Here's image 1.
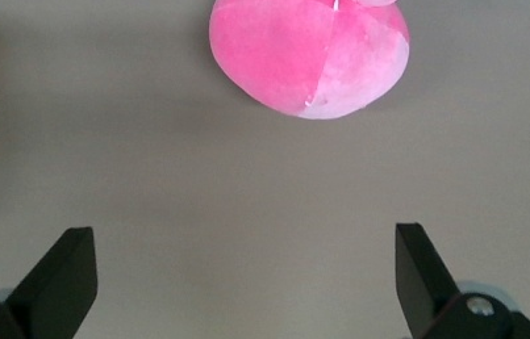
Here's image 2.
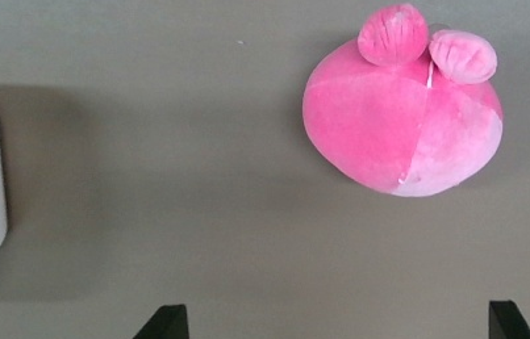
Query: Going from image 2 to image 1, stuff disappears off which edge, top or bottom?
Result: Top.
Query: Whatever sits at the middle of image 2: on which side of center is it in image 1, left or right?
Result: Left.
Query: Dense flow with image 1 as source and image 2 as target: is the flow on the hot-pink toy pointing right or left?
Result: Right.
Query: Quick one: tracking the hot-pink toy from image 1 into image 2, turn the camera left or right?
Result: Right.
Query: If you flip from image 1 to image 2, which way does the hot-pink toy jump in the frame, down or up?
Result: Down.
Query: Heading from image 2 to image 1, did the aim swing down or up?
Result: Down.
